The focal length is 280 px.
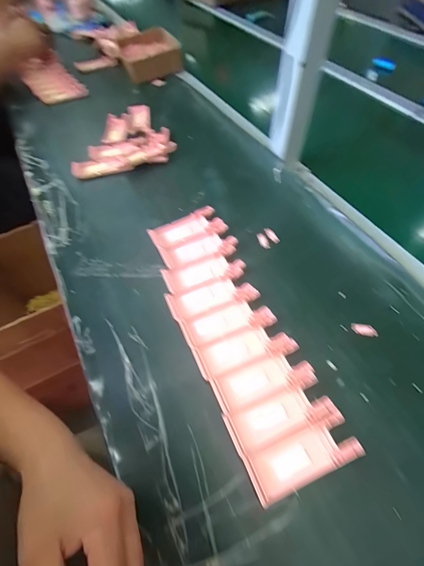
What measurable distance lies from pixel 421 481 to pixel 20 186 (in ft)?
4.095

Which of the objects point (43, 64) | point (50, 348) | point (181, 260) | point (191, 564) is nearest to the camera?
point (191, 564)

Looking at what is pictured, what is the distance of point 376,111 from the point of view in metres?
0.514

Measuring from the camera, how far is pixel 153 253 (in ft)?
1.322

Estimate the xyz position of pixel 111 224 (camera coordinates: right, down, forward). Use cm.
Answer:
(-15.8, -9.3, 44.1)

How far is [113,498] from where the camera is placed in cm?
18.4

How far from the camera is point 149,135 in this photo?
1.849ft

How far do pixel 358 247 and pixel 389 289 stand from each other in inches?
2.78

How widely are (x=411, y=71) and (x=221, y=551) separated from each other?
1368 mm

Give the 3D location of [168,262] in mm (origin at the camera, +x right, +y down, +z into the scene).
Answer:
(-60, -29, 385)

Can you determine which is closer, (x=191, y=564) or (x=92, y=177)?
(x=191, y=564)

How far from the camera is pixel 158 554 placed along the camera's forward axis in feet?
0.762

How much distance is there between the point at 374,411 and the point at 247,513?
156mm

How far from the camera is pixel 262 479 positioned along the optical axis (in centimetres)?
25.2

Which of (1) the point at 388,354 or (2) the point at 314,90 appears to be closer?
(1) the point at 388,354

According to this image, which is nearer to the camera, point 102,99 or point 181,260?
point 181,260

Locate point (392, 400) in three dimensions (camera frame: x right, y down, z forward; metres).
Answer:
(0.187, 0.122, 0.291)

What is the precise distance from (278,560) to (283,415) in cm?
10.8

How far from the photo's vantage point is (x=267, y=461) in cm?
26.0

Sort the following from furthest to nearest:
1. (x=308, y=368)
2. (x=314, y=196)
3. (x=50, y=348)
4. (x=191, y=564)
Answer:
(x=50, y=348), (x=314, y=196), (x=308, y=368), (x=191, y=564)

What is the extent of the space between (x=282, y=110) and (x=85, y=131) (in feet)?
1.826

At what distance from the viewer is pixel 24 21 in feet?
2.574

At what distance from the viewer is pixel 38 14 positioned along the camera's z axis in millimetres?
926
